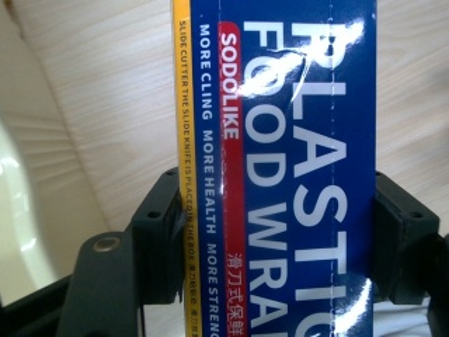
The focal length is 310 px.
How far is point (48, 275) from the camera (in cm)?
15.9
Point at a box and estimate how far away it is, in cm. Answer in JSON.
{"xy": [275, 56], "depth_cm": 7.9}
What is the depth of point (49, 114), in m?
0.253
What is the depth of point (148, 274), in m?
0.074
